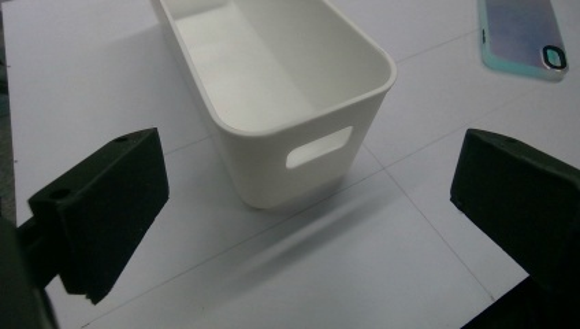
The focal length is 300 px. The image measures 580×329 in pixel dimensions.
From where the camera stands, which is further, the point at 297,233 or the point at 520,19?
the point at 520,19

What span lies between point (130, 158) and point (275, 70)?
231mm

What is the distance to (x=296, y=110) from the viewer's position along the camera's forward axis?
0.260m

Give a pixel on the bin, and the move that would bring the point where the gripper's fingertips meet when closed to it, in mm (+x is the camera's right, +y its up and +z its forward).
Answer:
(274, 103), offset (-19, 50, 156)

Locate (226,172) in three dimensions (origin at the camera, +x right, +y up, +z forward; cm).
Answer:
(-4.9, -0.6, 22.7)

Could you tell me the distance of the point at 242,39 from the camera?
0.311 m

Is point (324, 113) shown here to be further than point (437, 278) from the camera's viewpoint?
No

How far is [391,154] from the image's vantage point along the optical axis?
0.778 ft

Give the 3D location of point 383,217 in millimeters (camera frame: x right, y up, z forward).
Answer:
(66, -37, 208)

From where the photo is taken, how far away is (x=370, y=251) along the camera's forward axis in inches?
7.70

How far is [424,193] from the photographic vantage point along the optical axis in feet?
0.717

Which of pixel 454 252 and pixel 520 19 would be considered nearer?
pixel 454 252

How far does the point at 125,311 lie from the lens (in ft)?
0.574

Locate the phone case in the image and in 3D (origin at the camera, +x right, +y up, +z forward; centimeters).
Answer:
(524, 33), at (24.7, 13.8, 31.1)

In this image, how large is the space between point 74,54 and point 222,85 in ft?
0.526

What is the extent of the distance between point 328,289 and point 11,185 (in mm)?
247

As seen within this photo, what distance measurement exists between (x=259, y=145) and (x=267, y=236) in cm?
8.8

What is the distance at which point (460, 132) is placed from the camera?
250 millimetres

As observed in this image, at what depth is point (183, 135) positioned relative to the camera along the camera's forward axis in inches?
9.63
